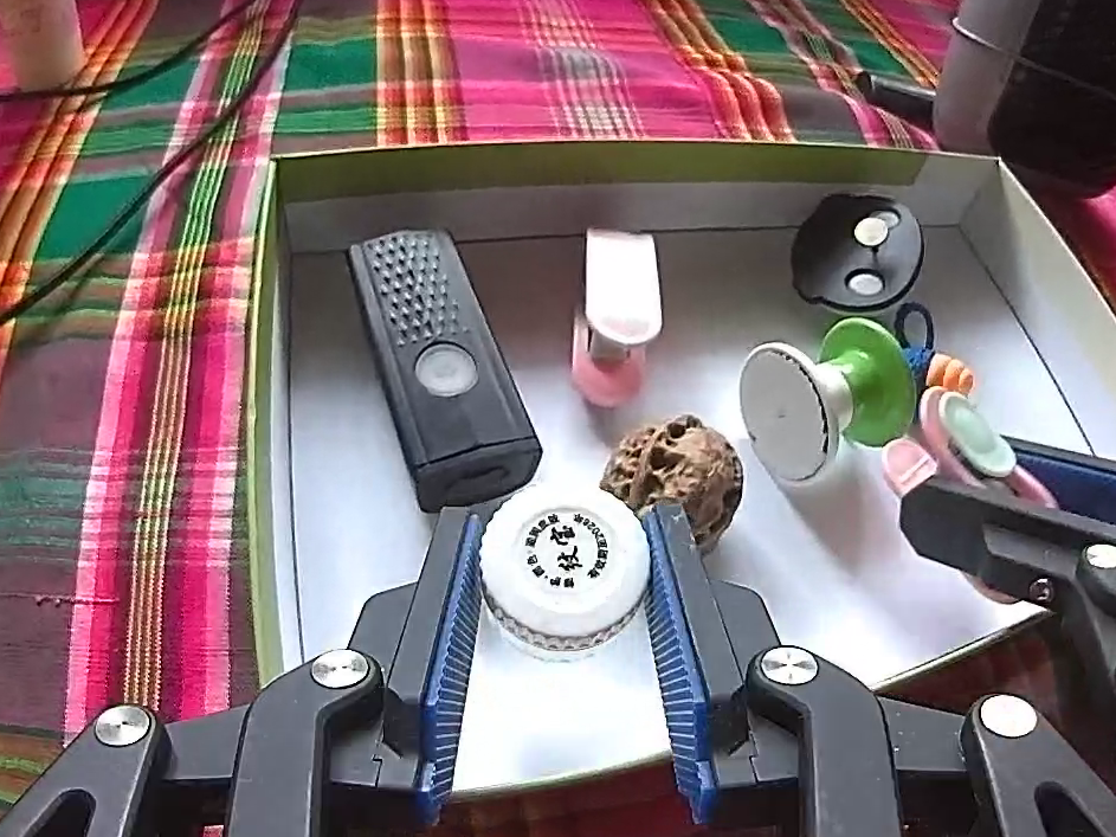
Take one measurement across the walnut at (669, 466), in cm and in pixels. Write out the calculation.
Real size ≈ 2.8 cm
Endpoints: (623, 438), (737, 507)
Size in pixels = sqrt((737 - 623)^2 + (507 - 438)^2) = 133 px
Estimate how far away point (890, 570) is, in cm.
15.9
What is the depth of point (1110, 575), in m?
0.09
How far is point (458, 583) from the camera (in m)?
0.10
